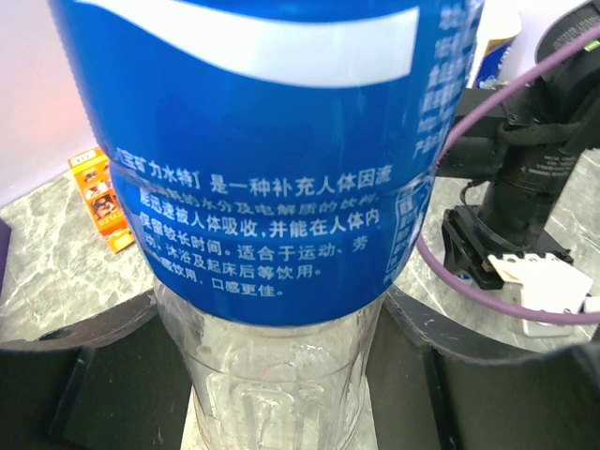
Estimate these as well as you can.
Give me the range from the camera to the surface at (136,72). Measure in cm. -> 4.4 centimeters
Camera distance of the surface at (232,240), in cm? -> 5.5 centimeters
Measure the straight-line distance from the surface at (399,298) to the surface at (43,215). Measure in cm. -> 59.7 centimeters
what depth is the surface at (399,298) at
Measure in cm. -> 10.7 centimeters
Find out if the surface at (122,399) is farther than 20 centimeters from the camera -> Nope
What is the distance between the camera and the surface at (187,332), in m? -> 0.088 meters
